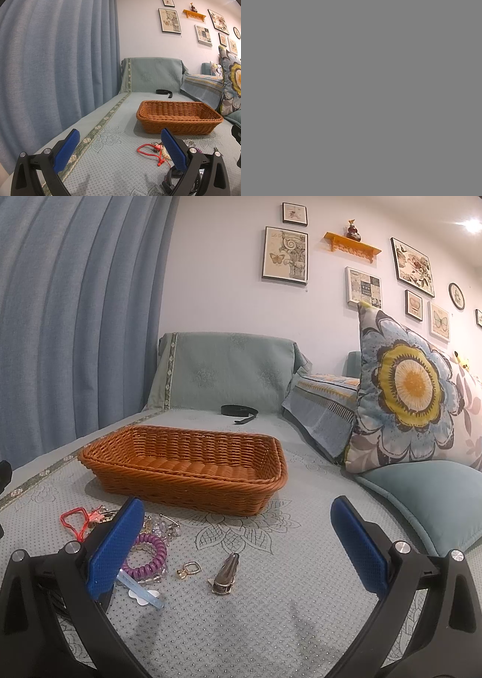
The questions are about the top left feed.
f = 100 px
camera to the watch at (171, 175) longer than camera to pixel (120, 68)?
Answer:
No.
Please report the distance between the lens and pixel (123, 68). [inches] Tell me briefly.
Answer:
The camera sees pixel (123, 68) at a depth of 50.5 in.
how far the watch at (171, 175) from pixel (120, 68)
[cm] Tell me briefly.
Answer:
Measured point to point, the watch at (171, 175) and pixel (120, 68) are 134.8 cm apart.
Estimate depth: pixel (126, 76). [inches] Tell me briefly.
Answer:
Pixel (126, 76) sits 48.8 in from the camera.
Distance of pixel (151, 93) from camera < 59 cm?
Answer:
No.
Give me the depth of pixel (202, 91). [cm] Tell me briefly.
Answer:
In camera coordinates, pixel (202, 91) has a depth of 60.4 cm.
